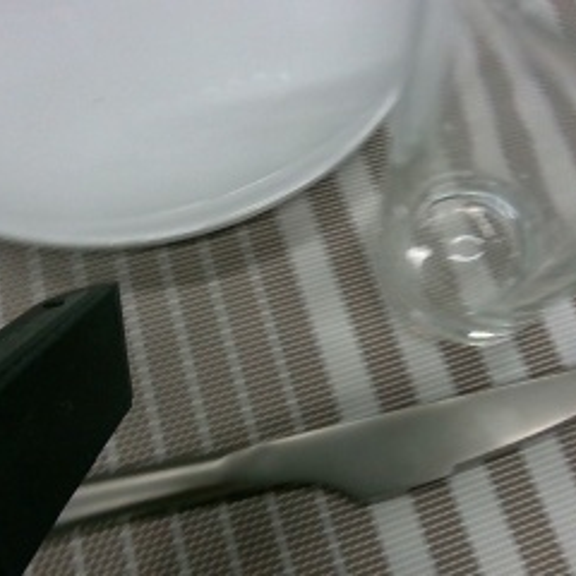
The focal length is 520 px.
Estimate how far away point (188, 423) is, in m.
0.145
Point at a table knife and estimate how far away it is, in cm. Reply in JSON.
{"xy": [366, 452], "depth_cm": 14.1}
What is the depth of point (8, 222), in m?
0.143
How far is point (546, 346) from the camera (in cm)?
15.7
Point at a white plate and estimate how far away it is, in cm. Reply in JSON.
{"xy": [114, 109], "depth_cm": 17.5}
